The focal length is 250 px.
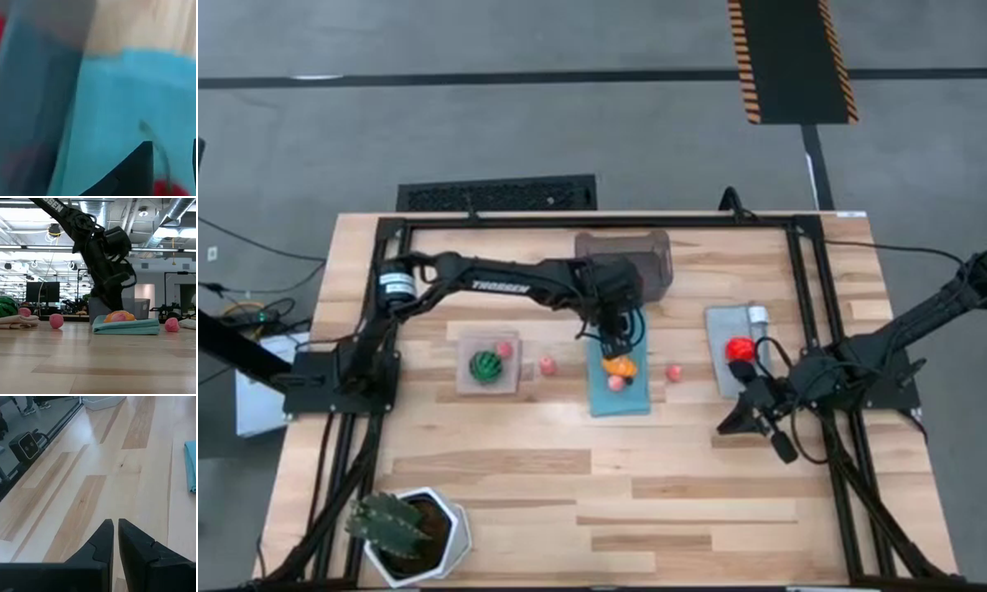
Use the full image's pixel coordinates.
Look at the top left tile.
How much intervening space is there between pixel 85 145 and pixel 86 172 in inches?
0.48

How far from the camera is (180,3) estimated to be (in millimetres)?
146

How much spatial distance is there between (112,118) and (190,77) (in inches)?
1.72

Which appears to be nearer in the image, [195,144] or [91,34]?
[195,144]

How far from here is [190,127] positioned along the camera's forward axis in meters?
0.118

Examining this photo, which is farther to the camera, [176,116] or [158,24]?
[158,24]

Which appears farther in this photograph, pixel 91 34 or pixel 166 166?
pixel 91 34

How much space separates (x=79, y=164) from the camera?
11.9cm

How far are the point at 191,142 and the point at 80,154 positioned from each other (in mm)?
53

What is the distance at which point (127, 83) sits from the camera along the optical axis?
4.70 inches

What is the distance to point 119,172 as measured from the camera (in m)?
0.074

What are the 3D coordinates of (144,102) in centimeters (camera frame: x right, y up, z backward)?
(2.3, -0.2, -12.0)

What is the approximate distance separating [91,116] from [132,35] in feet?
0.190

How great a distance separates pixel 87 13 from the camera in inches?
5.47

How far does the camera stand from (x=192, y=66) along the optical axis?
12.5cm

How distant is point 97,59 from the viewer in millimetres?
149

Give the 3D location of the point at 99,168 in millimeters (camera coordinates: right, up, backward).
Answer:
(1, -33, -119)
